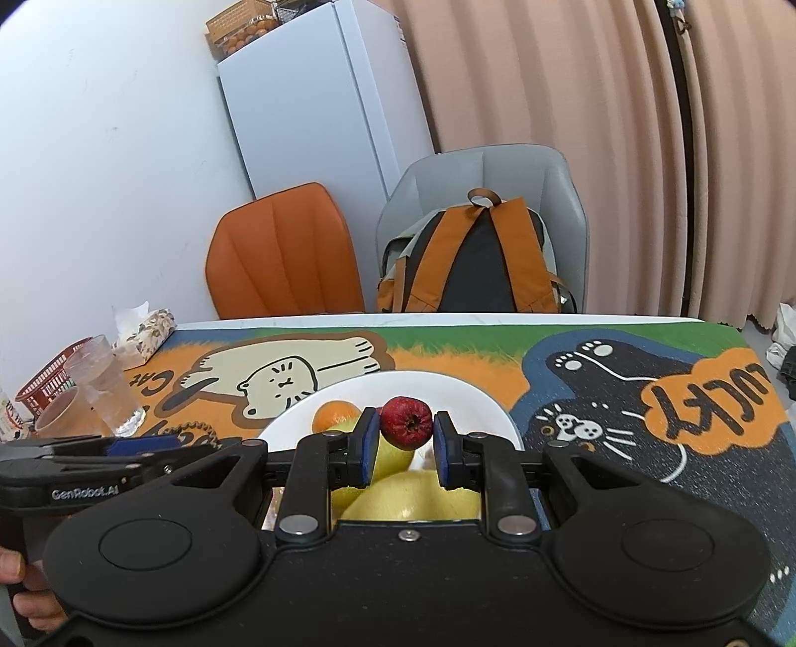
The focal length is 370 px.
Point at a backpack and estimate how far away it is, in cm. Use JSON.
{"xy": [473, 259], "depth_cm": 65.5}
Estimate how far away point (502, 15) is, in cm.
94.7
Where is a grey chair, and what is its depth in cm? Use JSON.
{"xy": [498, 169], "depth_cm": 72.7}
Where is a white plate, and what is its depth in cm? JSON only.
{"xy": [478, 393], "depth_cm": 26.3}
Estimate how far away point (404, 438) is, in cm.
13.4
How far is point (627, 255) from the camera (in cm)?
126.9
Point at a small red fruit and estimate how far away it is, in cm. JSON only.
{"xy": [407, 422], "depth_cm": 13.4}
